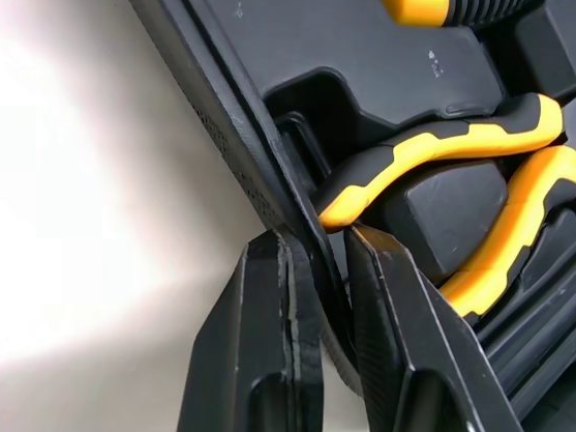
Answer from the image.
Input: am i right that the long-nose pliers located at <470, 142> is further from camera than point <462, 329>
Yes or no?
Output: Yes.
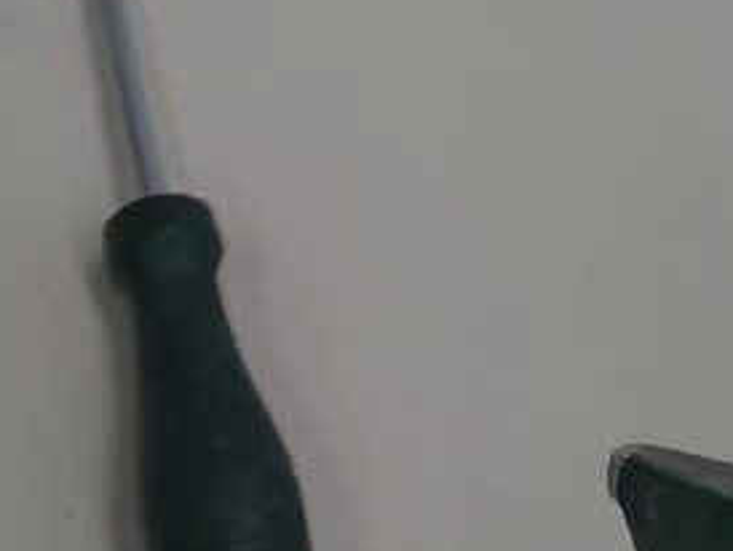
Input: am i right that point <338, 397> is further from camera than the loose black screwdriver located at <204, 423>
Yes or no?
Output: Yes.
